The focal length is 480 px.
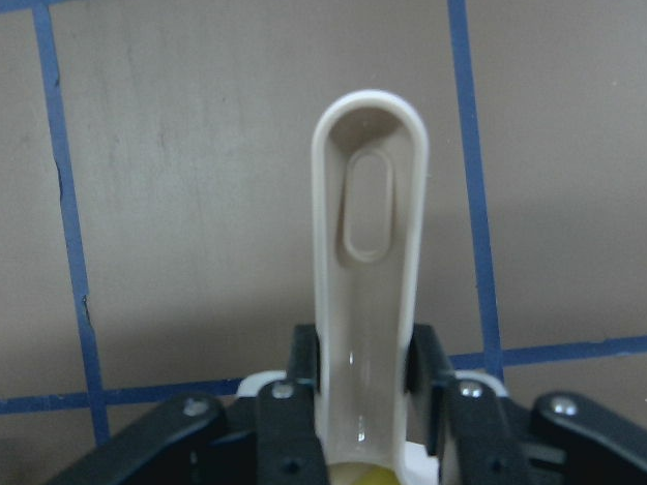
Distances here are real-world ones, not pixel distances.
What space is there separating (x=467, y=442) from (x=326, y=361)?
65 mm

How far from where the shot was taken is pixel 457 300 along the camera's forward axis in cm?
27.4

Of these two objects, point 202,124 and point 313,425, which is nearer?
point 313,425

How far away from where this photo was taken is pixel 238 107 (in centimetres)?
27.9

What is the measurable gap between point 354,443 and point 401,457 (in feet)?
0.060

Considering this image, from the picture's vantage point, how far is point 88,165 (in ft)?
0.935

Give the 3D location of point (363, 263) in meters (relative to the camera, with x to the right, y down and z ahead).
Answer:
(0.014, 0.007, 0.162)

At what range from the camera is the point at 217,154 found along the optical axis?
0.920 feet

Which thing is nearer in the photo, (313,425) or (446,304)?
(313,425)

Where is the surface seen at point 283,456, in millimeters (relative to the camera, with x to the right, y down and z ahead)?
(-7, 37, 83)

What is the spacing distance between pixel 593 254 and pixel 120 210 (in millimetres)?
274

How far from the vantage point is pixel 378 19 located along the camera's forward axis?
0.893 ft

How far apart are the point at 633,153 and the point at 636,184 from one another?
0.017 m

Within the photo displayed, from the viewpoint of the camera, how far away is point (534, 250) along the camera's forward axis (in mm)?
270

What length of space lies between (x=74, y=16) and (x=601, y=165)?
0.317 m

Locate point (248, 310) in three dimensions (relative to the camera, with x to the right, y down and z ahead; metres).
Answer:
(-0.044, 0.040, 0.281)

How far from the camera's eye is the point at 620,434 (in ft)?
0.305

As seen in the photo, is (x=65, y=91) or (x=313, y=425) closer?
(x=313, y=425)

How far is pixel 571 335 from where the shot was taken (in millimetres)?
270

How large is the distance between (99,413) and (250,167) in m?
0.174

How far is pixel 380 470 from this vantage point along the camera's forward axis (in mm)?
172
